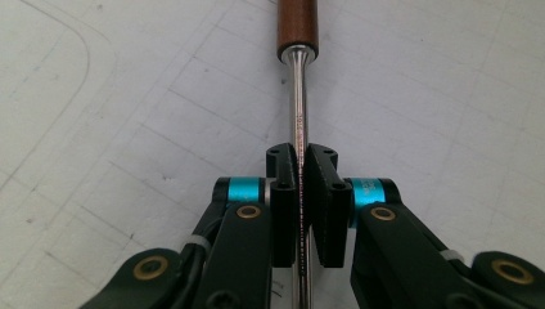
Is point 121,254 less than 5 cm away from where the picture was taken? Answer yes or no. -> No
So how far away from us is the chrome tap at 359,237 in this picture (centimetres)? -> Can't see any chrome tap
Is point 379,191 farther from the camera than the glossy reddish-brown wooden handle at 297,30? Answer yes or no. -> No
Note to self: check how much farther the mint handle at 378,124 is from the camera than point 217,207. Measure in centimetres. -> Not found
